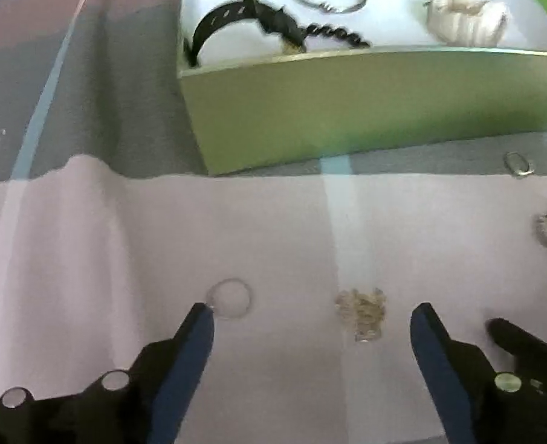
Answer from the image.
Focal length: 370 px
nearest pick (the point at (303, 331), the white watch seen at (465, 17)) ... The point at (303, 331)
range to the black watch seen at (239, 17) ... 13.8 centimetres
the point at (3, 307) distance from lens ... 15.8 centimetres
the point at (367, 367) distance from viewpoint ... 14.7 centimetres
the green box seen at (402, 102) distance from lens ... 15.6 centimetres
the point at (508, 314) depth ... 15.1 centimetres
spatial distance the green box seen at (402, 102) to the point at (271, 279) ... 10.0 centimetres
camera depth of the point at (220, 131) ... 15.5 centimetres
